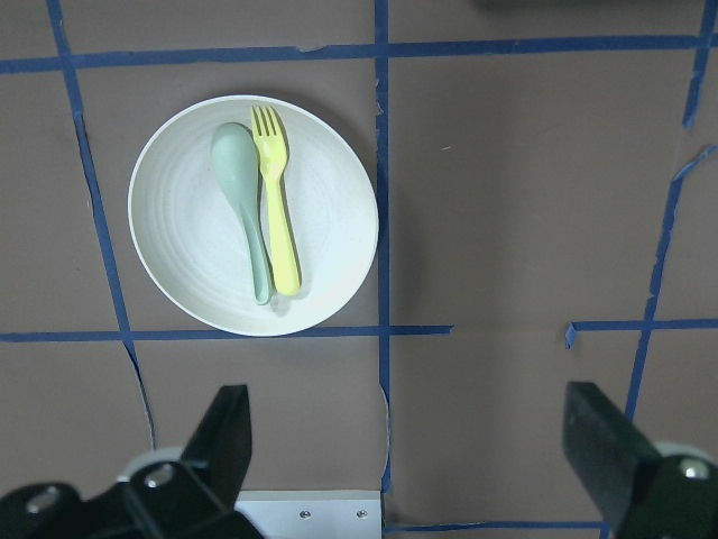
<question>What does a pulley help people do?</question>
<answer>A pulley helps people lift or move loads by changing the direction of a pulling force.</answer>
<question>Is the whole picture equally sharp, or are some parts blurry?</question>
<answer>The tabletop scene is fairly sharp, but the dark gripper parts near the bottom look blurry.</answer>
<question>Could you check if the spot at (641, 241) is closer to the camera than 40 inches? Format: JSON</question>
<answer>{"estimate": true}</answer>
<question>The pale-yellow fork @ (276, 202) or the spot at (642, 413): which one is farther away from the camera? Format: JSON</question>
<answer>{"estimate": "spot at (642, 413)"}</answer>
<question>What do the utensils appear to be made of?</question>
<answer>Plastic</answer>
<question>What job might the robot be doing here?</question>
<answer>Possibly setting or clearing a table</answer>
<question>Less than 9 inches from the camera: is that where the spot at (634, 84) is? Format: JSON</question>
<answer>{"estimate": false}</answer>
